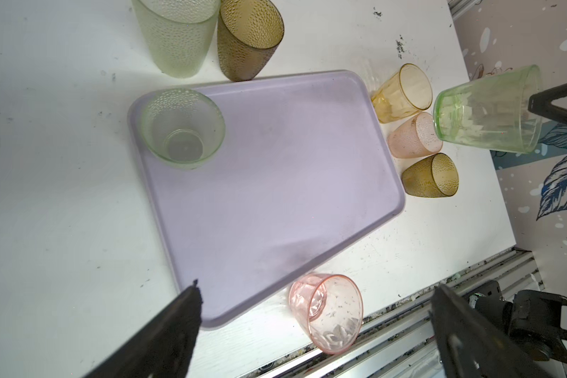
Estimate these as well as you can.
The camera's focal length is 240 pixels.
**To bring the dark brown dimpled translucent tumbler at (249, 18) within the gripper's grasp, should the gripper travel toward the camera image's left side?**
yes

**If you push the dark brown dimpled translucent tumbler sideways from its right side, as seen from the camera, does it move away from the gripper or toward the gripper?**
away from the gripper

